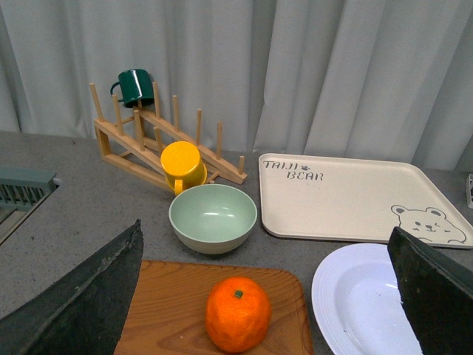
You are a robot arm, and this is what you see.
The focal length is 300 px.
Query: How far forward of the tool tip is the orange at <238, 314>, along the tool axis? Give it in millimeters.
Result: 112 millimeters
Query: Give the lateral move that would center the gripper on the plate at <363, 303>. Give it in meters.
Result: 0.162 meters right
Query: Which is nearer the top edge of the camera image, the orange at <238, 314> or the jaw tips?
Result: the jaw tips
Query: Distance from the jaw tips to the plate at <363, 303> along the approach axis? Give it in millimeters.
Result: 183 millimeters
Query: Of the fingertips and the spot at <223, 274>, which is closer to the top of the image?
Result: the fingertips
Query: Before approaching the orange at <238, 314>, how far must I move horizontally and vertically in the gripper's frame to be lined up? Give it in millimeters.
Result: 8 millimeters left, 199 millimeters down
